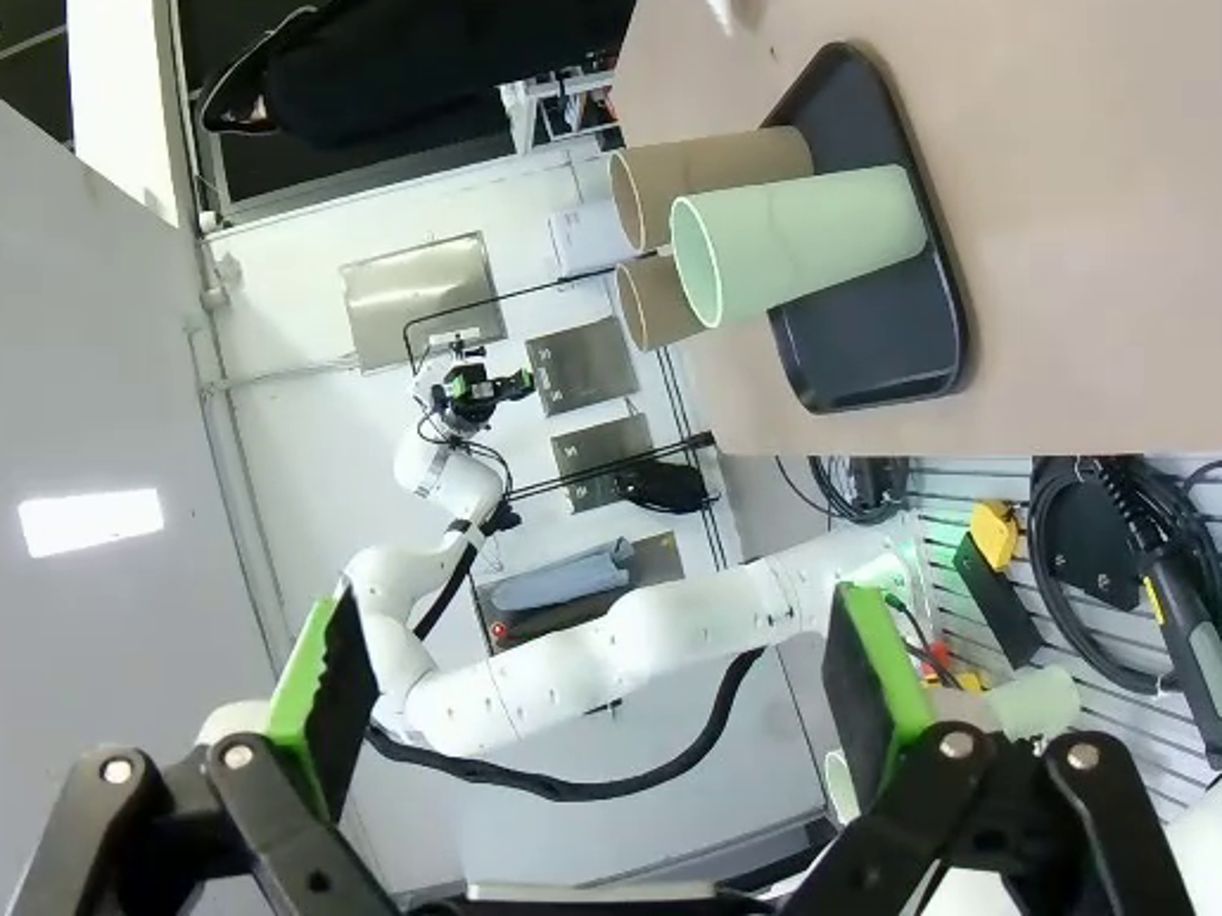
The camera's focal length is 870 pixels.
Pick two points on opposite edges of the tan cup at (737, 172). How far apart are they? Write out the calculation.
Actual size ≈ 16.6 cm
Edges: (618, 206), (808, 152)
Size in pixels = √((808 − 618)² + (206 − 152)²) = 198 px
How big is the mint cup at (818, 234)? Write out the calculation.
Actual size ≈ 17.0 cm
Edges: (677, 267), (920, 212)
Size in pixels = √((920 − 677)² + (267 − 212)²) = 249 px
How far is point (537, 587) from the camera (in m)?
3.97
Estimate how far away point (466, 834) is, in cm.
392.3
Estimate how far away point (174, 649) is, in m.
2.81
